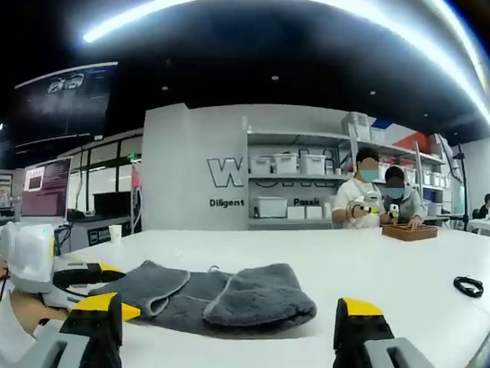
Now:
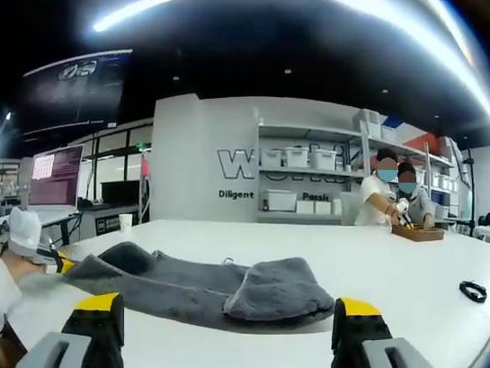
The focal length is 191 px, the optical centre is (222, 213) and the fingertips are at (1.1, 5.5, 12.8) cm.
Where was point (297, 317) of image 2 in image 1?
[275, 321]
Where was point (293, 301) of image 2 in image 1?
[271, 306]
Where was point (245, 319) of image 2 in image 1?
[222, 325]
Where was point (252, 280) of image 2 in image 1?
[233, 286]
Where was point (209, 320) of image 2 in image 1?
[191, 326]
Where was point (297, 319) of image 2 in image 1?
[276, 324]
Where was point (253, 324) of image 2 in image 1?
[231, 329]
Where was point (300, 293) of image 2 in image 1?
[279, 298]
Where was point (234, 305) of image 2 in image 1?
[211, 311]
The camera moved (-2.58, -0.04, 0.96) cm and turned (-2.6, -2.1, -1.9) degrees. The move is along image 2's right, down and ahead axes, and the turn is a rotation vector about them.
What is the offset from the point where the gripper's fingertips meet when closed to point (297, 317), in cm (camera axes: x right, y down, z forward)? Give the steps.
Match in image 1: (275, 321)
Lens distortion: too large to triangulate
Depth by eye: about 23.1 cm
Right of the camera: about 10.7 cm
Down from the camera: about 15.0 cm
Offset = (right, down, depth) - fingertips = (10.7, 15.0, 23.1) - (1.1, 5.5, 12.8) = (9.6, 9.5, 10.3) cm
Would closing now pinch that exact spot? no
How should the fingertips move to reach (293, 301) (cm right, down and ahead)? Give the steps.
Match in image 1: (271, 306)
Lens distortion: too large to triangulate
Depth by eye: about 24.5 cm
Right of the camera: about 10.4 cm
Down from the camera: about 13.0 cm
Offset = (right, down, depth) - fingertips = (10.4, 13.0, 24.5) - (1.1, 5.5, 12.8) = (9.3, 7.5, 11.7) cm
Would closing now pinch that exact spot? no
